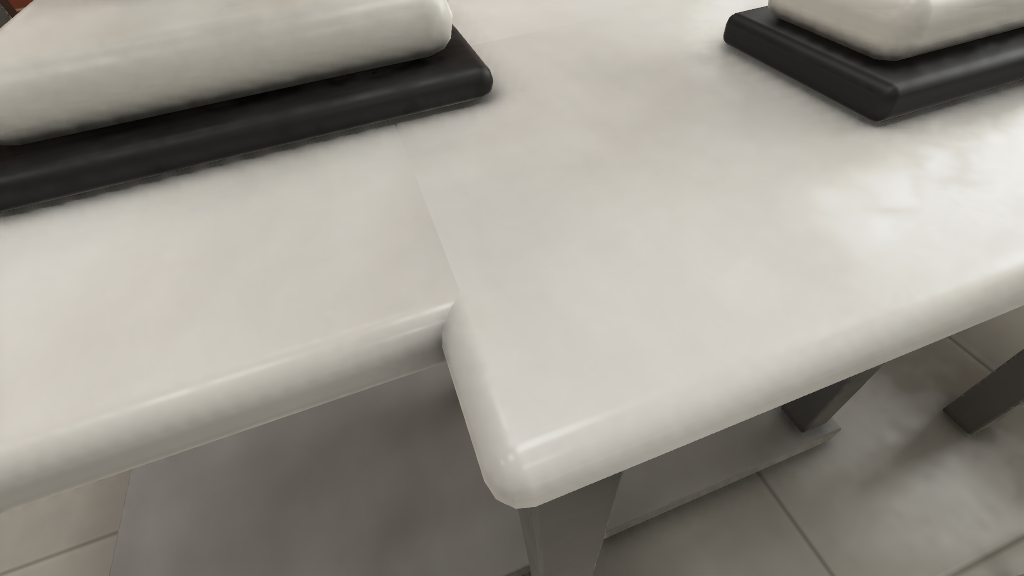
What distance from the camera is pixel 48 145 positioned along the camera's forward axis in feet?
1.224

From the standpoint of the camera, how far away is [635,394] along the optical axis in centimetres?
22.1

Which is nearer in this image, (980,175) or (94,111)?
(980,175)

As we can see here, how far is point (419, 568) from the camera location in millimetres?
777

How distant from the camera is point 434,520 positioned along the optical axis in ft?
2.711

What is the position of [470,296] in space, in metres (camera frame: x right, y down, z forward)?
(-0.025, 0.005, 0.271)

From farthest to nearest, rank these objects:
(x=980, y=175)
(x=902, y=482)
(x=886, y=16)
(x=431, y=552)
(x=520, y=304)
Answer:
(x=902, y=482)
(x=431, y=552)
(x=886, y=16)
(x=980, y=175)
(x=520, y=304)

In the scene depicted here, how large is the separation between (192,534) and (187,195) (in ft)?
2.565

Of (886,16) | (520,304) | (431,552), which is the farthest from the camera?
(431,552)

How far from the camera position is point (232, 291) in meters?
0.288

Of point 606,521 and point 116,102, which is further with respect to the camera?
point 116,102

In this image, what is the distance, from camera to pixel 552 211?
1.043 ft

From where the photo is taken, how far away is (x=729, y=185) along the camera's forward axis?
32.3cm

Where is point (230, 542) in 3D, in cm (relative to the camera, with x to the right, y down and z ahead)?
(-50.8, 45.9, 82.6)

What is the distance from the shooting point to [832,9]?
14.69 inches

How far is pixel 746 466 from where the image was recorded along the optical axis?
2.786 feet

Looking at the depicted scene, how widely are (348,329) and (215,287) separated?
103 millimetres

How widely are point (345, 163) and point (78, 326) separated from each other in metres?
0.204

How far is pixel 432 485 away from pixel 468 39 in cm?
75.0

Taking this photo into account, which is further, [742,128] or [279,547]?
[279,547]

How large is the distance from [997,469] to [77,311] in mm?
1357

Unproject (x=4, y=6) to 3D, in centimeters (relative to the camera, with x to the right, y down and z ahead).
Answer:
(-158.5, -87.9, 143.0)
